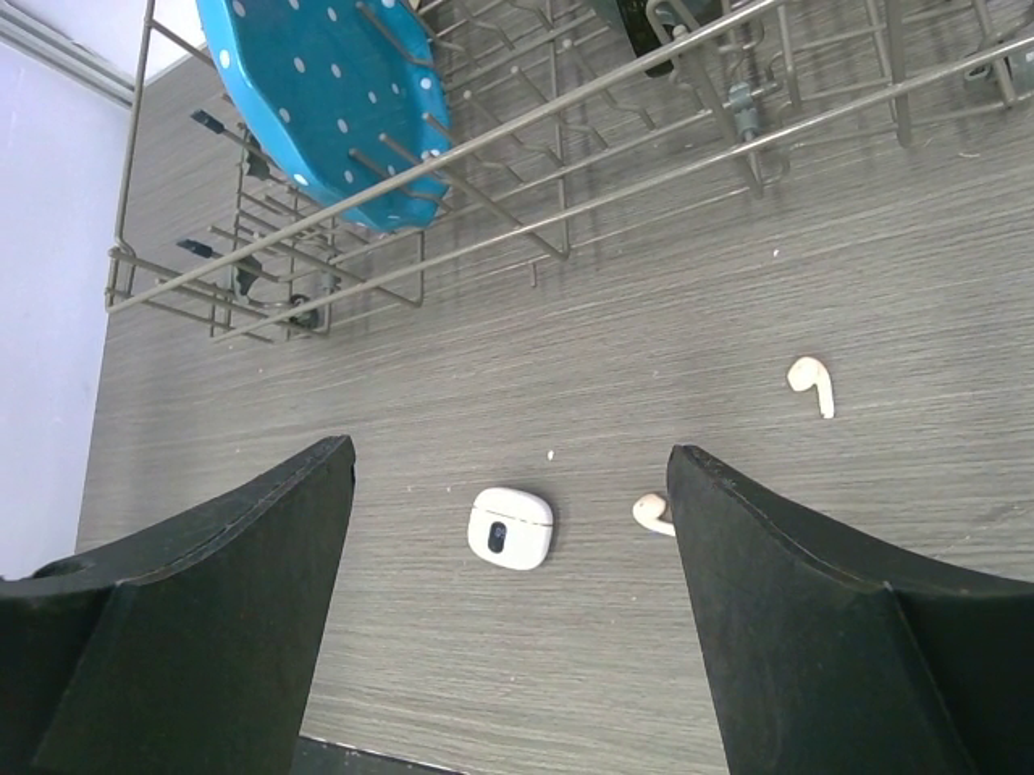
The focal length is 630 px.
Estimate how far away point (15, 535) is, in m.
0.68
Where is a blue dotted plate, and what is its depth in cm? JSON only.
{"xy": [317, 81], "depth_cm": 32.6}
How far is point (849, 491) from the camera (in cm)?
30.1
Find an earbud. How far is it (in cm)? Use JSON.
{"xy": [805, 375], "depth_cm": 31.2}
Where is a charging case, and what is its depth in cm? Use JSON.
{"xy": [511, 520], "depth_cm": 36.9}
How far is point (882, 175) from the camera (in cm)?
32.0
